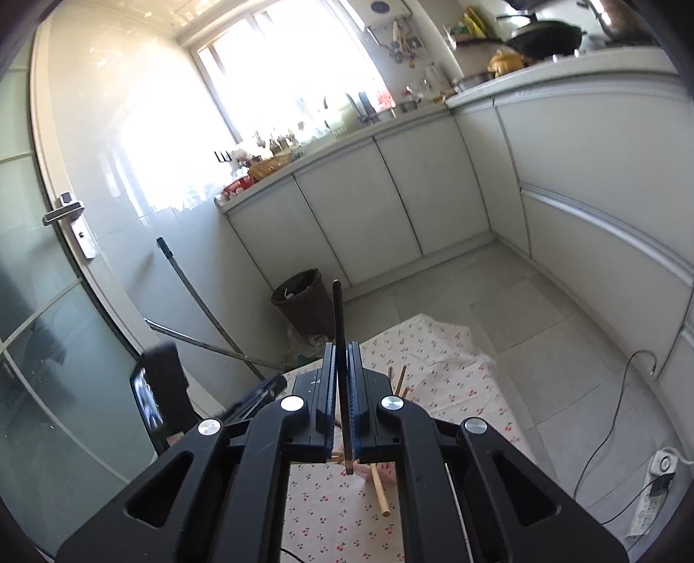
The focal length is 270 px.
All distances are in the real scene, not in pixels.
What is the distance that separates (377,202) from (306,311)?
59.1 centimetres

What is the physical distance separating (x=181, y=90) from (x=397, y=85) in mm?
1361

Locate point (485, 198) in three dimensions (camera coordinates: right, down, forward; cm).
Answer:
(70.4, -43.1, 113.6)

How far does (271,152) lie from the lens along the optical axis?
5.197 ft

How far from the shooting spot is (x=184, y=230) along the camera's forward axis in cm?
90.3

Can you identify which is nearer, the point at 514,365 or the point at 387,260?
the point at 514,365

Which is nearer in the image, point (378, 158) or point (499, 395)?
point (499, 395)

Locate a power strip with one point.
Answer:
[646,507]

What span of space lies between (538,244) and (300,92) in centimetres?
164.9

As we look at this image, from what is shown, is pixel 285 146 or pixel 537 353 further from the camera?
pixel 285 146

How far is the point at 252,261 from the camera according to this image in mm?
1336

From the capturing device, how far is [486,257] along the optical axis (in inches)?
47.88

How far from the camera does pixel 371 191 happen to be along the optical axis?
3.848 ft

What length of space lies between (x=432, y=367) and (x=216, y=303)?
807 millimetres

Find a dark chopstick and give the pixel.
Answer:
(338, 321)

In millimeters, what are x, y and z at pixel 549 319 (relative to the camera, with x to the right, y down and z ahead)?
(725, 116, 727)

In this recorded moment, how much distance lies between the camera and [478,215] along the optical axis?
1.209 m

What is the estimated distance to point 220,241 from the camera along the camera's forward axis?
1.123 meters

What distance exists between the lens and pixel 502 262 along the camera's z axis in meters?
1.120
